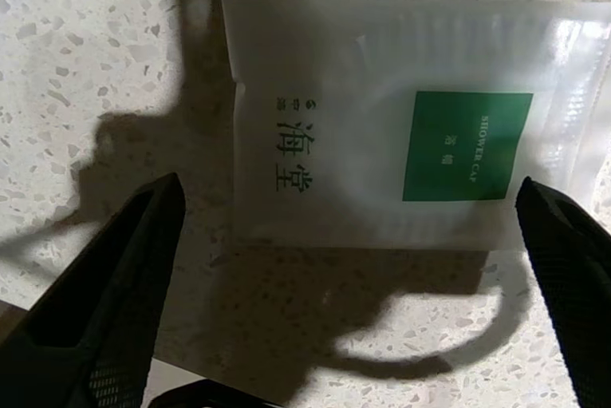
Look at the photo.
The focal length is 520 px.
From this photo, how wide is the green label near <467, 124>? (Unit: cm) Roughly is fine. Close to 3 centimetres.
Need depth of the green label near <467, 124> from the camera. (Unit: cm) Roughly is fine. 13 centimetres, roughly.
